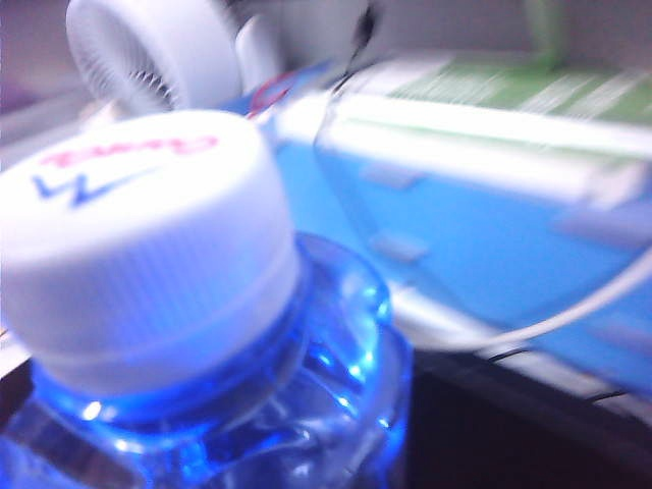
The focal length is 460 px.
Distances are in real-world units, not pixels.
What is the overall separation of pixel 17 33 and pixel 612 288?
677 mm

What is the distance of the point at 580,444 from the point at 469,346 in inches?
3.09

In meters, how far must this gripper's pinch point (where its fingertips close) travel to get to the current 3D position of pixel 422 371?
0.191

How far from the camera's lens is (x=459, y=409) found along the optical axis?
24.7cm

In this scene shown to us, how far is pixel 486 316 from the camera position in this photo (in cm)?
29.9

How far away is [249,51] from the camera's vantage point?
511 mm

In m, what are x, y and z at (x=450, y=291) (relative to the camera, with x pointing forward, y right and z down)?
(0.312, 0.080, 0.033)

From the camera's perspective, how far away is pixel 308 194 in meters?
0.370

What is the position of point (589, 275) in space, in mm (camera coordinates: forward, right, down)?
(236, 130, 16)

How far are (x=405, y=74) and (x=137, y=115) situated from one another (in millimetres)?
326

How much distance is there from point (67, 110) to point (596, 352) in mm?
662

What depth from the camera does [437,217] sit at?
0.945ft

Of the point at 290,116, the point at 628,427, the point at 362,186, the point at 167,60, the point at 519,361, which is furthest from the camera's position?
the point at 167,60

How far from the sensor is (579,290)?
0.802ft

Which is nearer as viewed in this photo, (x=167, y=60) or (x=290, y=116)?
(x=290, y=116)

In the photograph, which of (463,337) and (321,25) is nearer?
(463,337)

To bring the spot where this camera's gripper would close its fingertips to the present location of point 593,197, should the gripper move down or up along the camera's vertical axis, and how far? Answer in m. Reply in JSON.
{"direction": "up", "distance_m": 0.060}

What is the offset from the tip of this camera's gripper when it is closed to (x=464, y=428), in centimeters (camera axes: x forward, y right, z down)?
(14.2, 7.6, 5.8)

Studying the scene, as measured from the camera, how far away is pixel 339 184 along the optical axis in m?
0.337

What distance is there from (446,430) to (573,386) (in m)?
0.078

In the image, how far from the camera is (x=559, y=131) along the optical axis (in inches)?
10.22

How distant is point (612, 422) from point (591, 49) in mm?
265

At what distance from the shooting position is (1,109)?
0.574 m

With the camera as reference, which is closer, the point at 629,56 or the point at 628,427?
the point at 628,427

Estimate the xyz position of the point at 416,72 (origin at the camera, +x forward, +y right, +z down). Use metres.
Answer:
(0.405, 0.073, -0.148)

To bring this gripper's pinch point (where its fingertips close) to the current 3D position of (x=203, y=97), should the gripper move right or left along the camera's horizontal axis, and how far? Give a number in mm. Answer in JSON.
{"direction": "left", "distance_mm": 127}

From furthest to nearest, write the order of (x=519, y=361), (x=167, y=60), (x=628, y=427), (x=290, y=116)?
(x=167, y=60)
(x=290, y=116)
(x=519, y=361)
(x=628, y=427)
